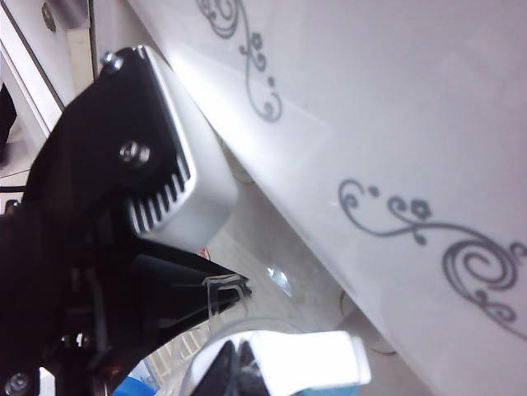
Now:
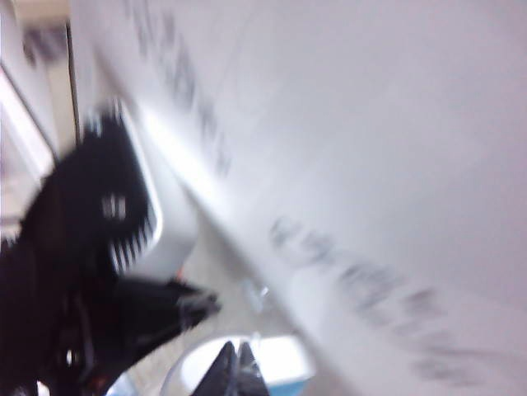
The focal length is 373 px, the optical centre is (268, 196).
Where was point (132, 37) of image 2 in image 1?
out of view
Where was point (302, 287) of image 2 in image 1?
[369, 263]
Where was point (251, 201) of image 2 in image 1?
[308, 158]
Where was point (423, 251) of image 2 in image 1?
out of view
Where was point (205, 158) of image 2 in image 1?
[250, 108]
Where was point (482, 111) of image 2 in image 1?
out of view
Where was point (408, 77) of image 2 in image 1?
out of view
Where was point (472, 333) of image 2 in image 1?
out of view
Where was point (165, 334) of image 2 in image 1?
[192, 315]
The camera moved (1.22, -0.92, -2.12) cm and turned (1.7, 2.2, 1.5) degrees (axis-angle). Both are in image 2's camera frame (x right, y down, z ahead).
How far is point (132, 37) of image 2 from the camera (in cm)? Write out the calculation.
Match in image 1: out of view, so can't triangulate
Estimated depth ≈ 13.8 cm
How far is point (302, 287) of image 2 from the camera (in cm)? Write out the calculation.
Match in image 1: (369, 263)
Lens distortion: small
With the camera's turn undone = (369, 263) rotated by (-1.7, -2.2, -1.5) degrees = (356, 271)
Shift in x = 356 - 302 = 54 px
Pixels from centre = 356 - 268 = 88 px
Depth = (focal length * move right - pixels from centre * move ahead) / shift = (373 * 1.22 - 88 * (-2.12)) / 54 = (455.06 - (-186.56)) / 54 = 641.62 / 54 = 11.9 cm
